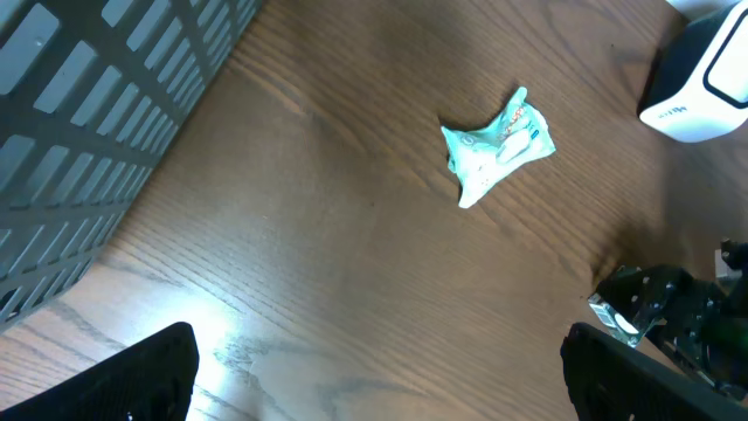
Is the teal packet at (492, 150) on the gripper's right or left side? right
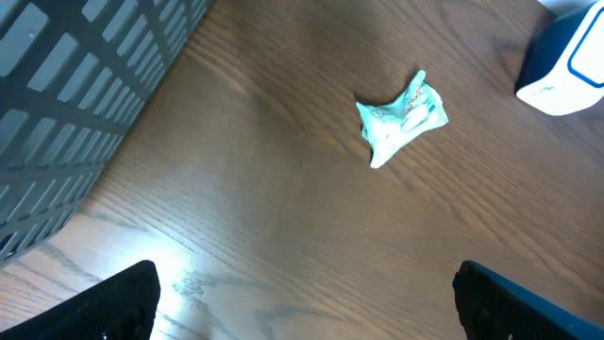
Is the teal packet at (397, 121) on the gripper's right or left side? right
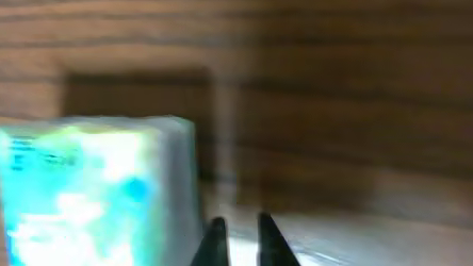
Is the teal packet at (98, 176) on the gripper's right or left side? left
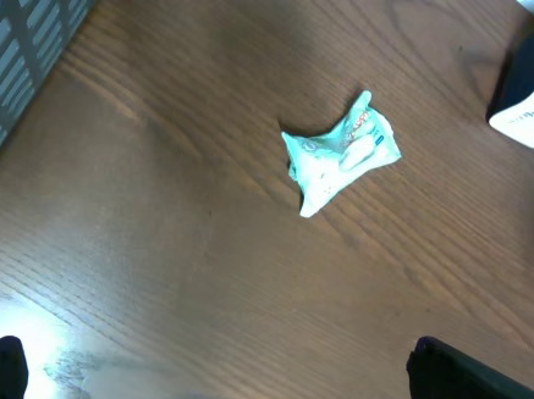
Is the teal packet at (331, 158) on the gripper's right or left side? right
